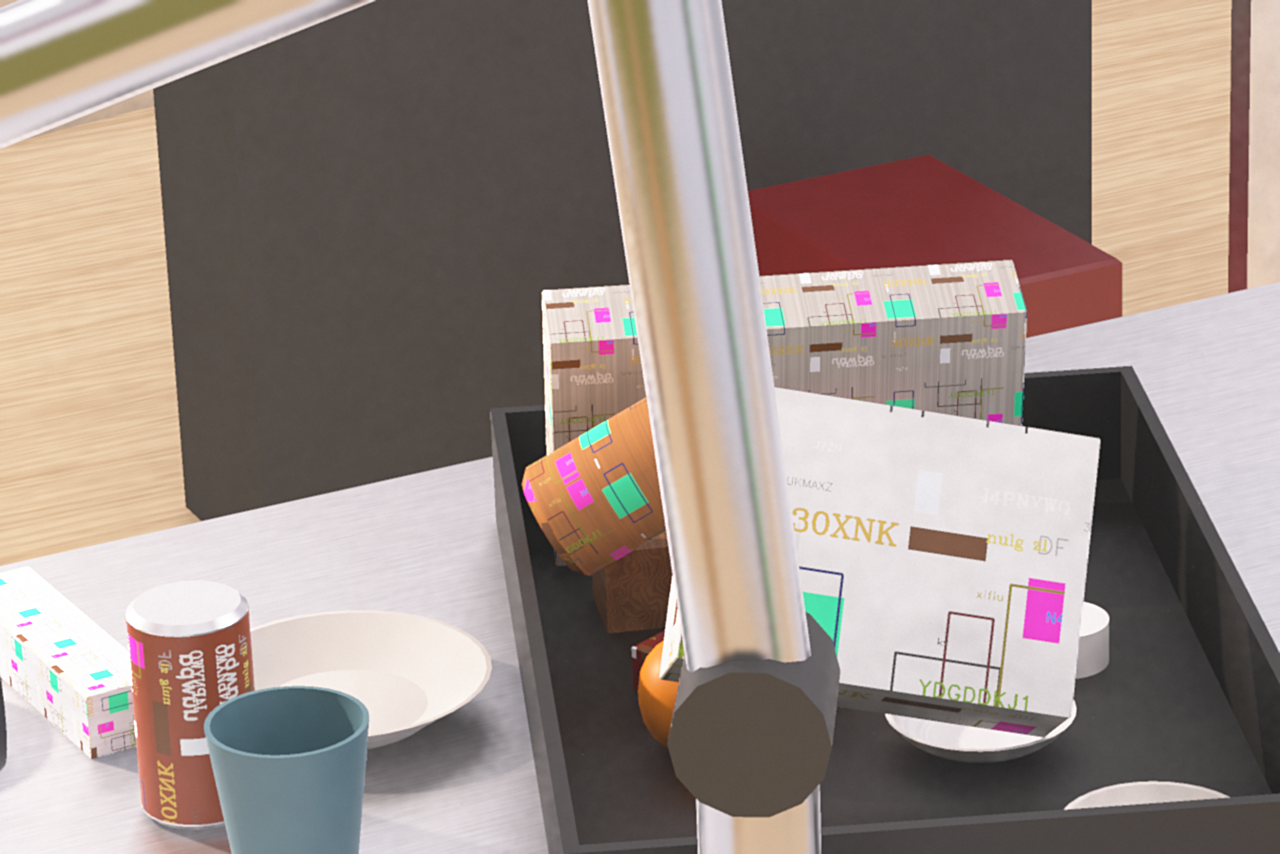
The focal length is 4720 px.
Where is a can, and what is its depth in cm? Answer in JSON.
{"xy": [182, 690], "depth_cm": 252.3}
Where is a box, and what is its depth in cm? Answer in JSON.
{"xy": [65, 665], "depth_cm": 266.9}
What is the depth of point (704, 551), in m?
2.170
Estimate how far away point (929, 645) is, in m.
2.512
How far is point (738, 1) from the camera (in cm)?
438.1
